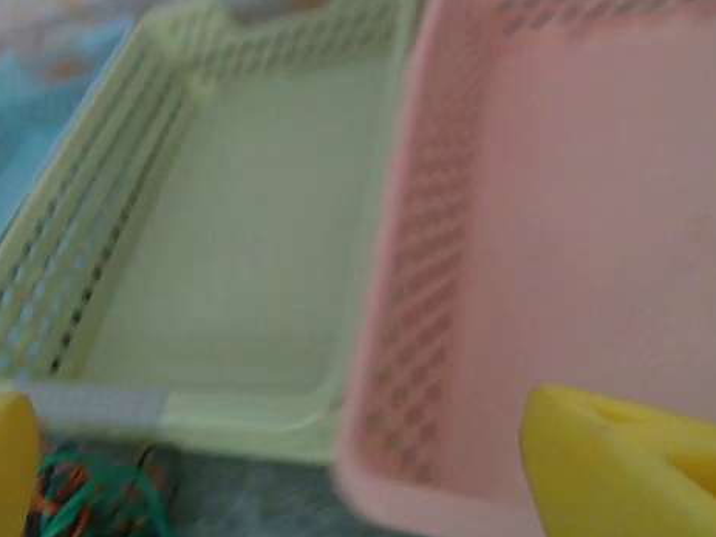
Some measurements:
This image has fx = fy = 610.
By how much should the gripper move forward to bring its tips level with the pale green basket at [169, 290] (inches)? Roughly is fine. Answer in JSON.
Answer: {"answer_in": 9}
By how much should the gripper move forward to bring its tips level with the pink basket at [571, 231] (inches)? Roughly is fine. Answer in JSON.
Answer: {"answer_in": 7}
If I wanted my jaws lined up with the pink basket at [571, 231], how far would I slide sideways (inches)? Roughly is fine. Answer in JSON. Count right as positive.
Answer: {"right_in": 5}
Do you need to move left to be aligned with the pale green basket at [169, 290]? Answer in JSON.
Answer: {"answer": true}
